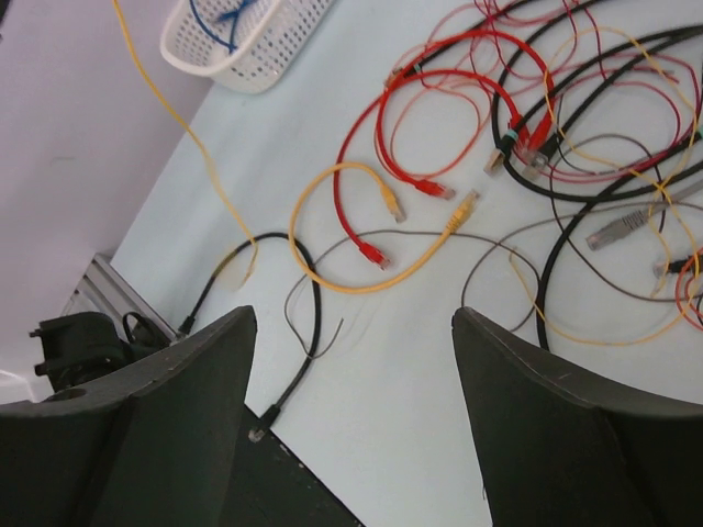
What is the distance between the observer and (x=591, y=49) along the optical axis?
39.1cm

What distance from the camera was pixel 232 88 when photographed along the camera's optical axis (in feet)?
2.05

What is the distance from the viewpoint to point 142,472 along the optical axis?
0.07 m

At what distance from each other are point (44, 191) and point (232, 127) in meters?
0.30

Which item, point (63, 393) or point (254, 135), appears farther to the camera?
point (254, 135)

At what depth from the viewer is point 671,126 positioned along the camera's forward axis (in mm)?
338

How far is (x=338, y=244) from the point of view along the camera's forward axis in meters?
0.47

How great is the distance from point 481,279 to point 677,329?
144mm

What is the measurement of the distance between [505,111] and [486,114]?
0.063ft

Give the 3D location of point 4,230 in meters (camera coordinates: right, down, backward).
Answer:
(-0.514, -0.053, -0.620)

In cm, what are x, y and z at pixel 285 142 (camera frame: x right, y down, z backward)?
(-9.4, -16.4, -56.8)

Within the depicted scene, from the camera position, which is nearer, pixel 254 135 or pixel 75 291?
pixel 254 135

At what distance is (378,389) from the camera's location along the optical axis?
1.303ft

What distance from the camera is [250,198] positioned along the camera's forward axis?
1.861 ft

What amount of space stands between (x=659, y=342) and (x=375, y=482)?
0.822 feet

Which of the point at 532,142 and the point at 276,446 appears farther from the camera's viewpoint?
the point at 276,446

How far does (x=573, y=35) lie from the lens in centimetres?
40.4

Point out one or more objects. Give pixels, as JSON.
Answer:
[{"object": "thin grey wire", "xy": [289, 323]}]
